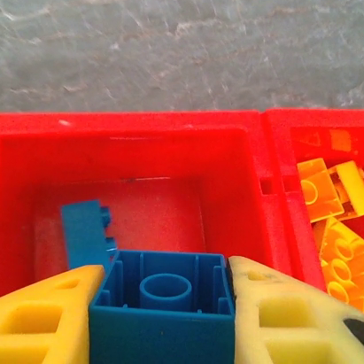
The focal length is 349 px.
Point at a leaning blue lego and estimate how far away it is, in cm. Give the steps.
Location: (85, 232)
Endpoints: (65, 241), (106, 235)
Size in pixels = √((106 - 65)² + (241 - 235)²) = 41 px
Actual size ≈ 2.0 cm
Depth = focal length × actual size / size in pixels = 349 × 2.0 / 41 = 17.0 cm
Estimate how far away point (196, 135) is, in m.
0.150
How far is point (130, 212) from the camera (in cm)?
20.6
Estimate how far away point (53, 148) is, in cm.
14.7
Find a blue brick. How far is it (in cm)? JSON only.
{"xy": [167, 289], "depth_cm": 9.0}
